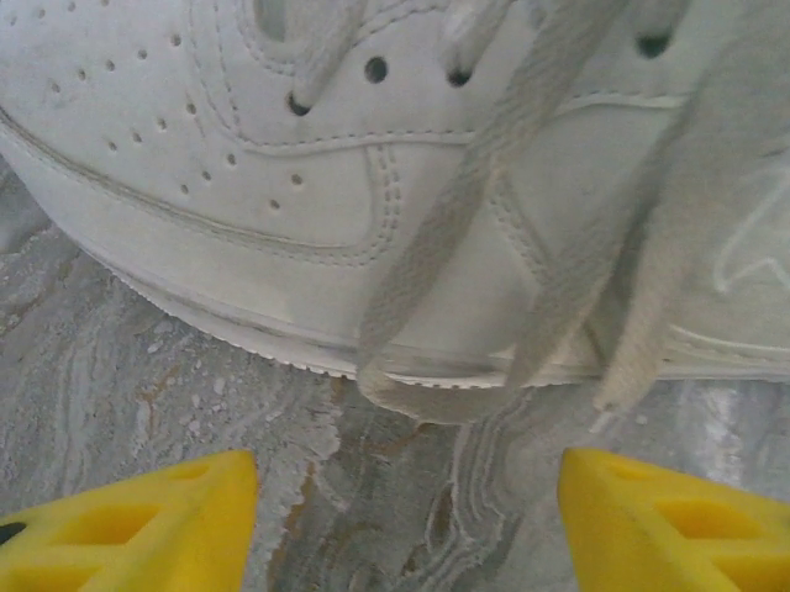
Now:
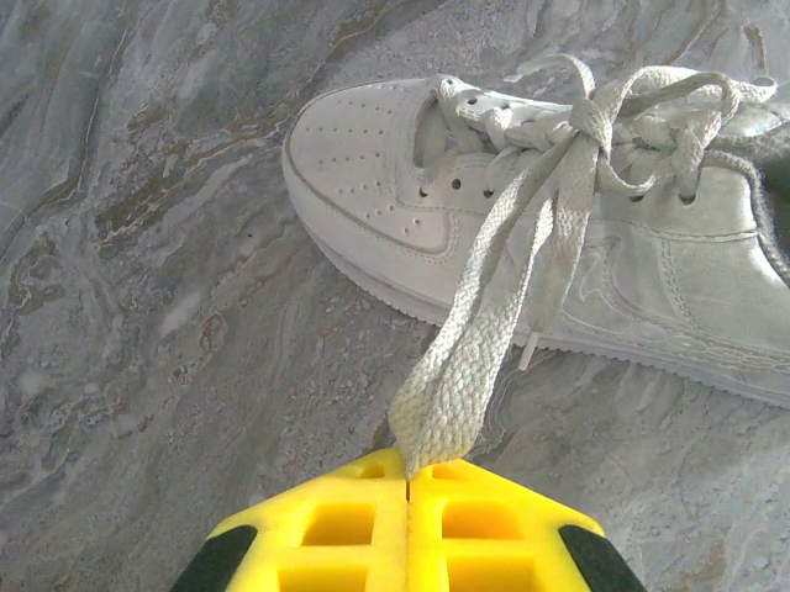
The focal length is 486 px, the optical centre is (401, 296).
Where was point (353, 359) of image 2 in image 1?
[210, 433]
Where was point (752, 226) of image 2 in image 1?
out of view
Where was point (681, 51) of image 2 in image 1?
out of view
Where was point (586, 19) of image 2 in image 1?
out of view
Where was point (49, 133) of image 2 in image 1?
out of view
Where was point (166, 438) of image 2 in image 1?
out of view
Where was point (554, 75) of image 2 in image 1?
out of view
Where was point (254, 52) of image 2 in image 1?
out of view
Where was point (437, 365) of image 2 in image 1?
moved
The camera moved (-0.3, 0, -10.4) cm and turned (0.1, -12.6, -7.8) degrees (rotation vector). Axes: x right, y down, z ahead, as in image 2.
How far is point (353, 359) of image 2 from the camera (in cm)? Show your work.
Match in image 1: (210, 433)
Lens distortion: small
With the camera's turn undone = (210, 433) rotated by (-0.1, 12.6, 7.8) degrees = (309, 407)
Parallax in y = 407 - 359 = 48 px
Pixels from centre = 407 - 296 = 111 px
Depth = (focal length * move down - pixels from centre * move ahead) / parallax = (486 * 0 - 111 * (-10.4)) / 48 = (0 - (-1154.4)) / 48 = 1154.4 / 48 = 24.1 cm
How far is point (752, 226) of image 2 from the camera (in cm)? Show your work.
Match in image 1: out of view, so can't triangulate
Depth by eye: about 12.0 cm
